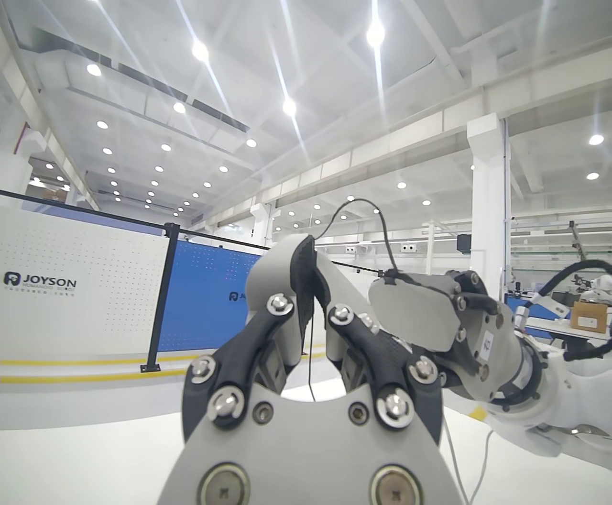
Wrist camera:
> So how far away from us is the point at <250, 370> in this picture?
approx. 7.1 cm
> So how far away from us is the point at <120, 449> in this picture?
approx. 30.1 cm
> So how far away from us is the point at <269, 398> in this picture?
approx. 6.3 cm
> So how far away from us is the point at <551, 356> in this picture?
approx. 15.5 cm
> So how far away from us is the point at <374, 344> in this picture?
approx. 7.6 cm
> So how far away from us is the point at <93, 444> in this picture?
approx. 29.9 cm
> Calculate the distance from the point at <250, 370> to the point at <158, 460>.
approx. 39.2 cm
